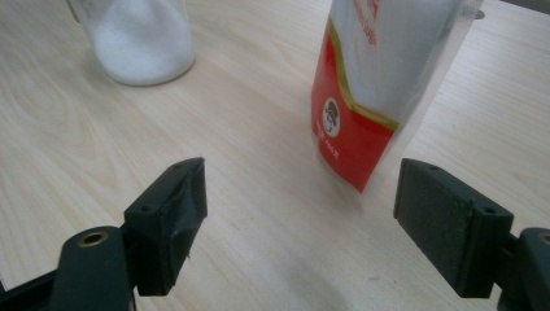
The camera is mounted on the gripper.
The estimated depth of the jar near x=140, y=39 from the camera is 20.6 centimeters.
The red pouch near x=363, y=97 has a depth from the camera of 12.5 centimeters.
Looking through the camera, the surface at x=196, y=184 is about 9.0 centimeters away.
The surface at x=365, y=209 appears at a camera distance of 16.4 centimeters.
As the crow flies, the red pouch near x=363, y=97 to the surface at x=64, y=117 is 21.2 centimeters.
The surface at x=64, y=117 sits 20.7 centimeters from the camera.
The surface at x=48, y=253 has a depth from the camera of 14.1 centimeters.
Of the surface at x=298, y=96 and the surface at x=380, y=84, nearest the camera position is the surface at x=380, y=84.
